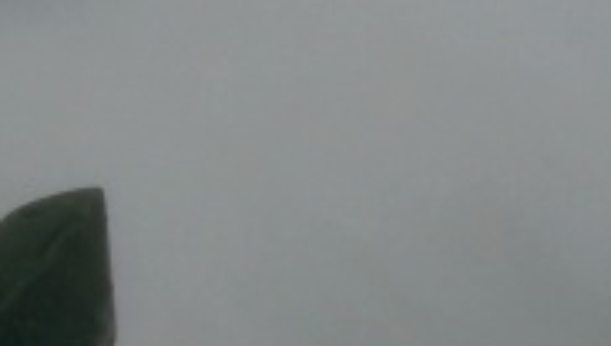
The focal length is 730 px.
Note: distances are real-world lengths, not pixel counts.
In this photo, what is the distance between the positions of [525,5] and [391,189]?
0.403 feet

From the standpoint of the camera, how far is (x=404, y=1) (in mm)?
316

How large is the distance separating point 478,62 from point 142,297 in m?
0.160

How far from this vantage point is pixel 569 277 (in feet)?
0.736

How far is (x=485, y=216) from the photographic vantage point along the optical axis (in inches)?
9.45

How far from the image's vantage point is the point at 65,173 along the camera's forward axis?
25.2cm

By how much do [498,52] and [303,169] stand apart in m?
0.101

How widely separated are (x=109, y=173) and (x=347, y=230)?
0.084 metres

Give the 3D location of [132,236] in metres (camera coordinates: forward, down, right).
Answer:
(0.234, 0.020, -0.055)

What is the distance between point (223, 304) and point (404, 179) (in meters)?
0.076

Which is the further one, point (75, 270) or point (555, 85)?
point (555, 85)

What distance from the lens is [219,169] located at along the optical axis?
25.3cm

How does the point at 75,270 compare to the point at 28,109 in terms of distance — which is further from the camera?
the point at 28,109

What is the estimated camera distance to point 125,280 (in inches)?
8.81

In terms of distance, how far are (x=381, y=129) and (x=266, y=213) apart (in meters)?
0.055

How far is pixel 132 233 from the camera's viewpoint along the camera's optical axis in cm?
23.6

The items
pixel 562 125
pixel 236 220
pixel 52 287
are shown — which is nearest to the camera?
pixel 52 287

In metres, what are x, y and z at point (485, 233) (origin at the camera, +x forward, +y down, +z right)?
(0.236, 0.020, 0.058)

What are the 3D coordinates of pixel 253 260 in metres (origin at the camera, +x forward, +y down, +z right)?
(0.229, 0.027, -0.016)

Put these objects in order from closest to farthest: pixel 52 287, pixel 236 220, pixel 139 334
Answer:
pixel 52 287 < pixel 139 334 < pixel 236 220

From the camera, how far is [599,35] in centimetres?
30.2

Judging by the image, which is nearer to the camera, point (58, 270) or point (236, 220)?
point (58, 270)

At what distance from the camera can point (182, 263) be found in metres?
0.228
